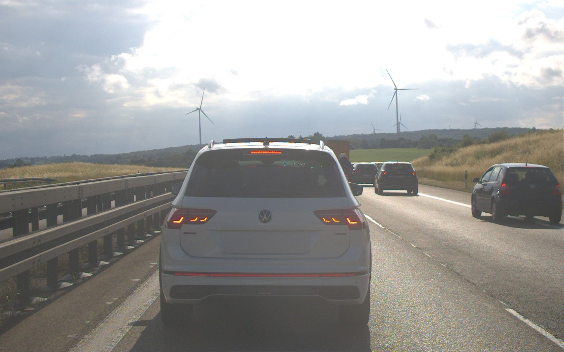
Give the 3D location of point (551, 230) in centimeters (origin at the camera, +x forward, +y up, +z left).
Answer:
(2145, -123, -579)

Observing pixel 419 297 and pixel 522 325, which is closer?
pixel 522 325

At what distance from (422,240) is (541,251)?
2.55 m

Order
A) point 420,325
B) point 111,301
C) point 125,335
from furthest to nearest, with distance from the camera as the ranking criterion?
point 111,301
point 420,325
point 125,335

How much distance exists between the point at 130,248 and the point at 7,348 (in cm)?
942

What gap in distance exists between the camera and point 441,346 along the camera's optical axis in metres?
8.13

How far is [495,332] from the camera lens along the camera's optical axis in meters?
8.72

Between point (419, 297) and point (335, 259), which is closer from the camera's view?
point (335, 259)

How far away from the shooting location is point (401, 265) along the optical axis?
553 inches

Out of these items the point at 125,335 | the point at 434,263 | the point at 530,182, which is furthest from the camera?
the point at 530,182

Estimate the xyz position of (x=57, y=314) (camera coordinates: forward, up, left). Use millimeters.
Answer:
(9934, -1397, 2194)

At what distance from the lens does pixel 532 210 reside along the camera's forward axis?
76.9 ft

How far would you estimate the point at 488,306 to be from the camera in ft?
34.3

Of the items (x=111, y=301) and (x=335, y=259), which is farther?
(x=111, y=301)

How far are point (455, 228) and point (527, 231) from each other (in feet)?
5.71

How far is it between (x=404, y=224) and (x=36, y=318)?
13775mm

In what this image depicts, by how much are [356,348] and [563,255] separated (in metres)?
8.56

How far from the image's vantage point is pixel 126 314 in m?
9.71

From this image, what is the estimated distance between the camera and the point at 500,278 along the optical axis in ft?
41.2

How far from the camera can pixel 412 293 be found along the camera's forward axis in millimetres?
11196

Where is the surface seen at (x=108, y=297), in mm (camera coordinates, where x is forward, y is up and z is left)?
(10966, -1353, 1873)

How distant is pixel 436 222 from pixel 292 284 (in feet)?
53.6

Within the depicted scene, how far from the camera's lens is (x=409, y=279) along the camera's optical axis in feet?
41.2
